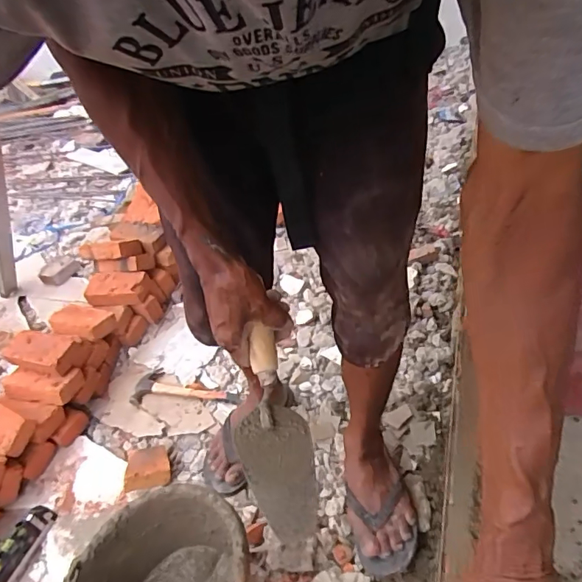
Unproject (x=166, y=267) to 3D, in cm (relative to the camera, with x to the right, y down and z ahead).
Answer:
(-33.9, -6.3, 129.4)

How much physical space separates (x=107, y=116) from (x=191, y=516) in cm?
60.1

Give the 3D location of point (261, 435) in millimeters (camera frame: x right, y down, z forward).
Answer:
(-32, 159, 527)

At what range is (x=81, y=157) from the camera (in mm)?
2268

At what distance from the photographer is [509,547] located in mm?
314

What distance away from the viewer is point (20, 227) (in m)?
1.837

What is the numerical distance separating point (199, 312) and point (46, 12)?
1.508ft

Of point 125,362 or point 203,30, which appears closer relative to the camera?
point 203,30

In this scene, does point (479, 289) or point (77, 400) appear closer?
point (479, 289)

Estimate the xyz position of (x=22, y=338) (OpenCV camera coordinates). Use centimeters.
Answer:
(-60.7, 10.7, 107.6)

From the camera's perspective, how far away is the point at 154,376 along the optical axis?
1.121m

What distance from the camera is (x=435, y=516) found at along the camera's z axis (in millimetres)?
813

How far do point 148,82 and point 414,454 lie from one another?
2.598 feet

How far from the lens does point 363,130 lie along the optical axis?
1.636ft

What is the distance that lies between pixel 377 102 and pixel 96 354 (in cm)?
90.2

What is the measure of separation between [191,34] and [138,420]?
93.8cm

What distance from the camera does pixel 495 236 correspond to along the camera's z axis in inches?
12.42

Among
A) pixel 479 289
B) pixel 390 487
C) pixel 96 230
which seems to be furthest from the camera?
pixel 96 230

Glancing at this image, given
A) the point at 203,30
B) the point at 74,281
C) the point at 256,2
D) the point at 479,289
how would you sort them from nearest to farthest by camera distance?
the point at 256,2 < the point at 203,30 < the point at 479,289 < the point at 74,281

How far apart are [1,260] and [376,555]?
1.254 metres

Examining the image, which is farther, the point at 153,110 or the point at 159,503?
the point at 159,503

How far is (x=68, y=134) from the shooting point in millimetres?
2449

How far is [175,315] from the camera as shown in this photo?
1293 millimetres
